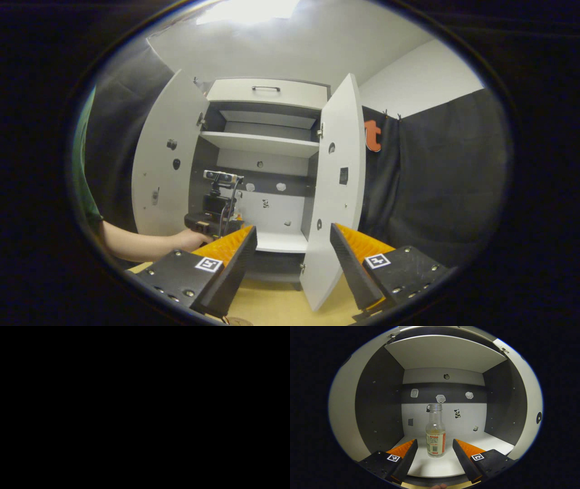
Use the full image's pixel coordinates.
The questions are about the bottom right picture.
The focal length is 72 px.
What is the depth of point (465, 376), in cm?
34.3
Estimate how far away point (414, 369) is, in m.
0.343
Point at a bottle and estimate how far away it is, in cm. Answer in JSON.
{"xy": [435, 431], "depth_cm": 18.8}
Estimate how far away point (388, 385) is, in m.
0.219
